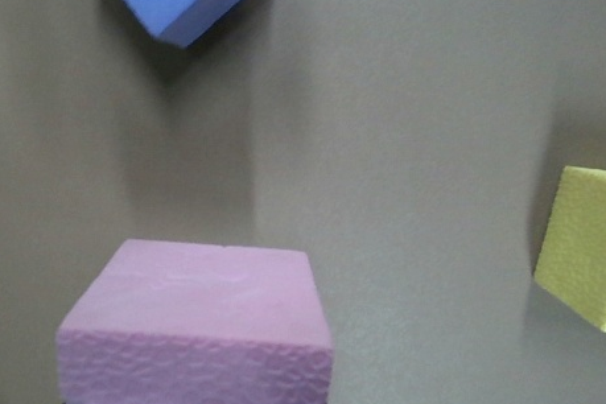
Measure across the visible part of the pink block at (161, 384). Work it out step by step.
Actual size ≈ 5.7 cm
Edges: (61, 384), (328, 384)
Size in the image = 328 - 61 = 267 px
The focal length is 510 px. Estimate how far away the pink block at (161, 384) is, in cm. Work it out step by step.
Depth = focal length * actual size / size in the image = 510 * 5.7 / 267 = 10.9 cm
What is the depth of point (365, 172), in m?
0.254
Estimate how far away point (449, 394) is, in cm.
27.8
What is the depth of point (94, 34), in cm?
24.9
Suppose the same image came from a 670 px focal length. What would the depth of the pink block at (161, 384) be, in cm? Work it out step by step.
Depth = focal length * actual size / size in the image = 670 * 5.7 / 267 = 14.3 cm
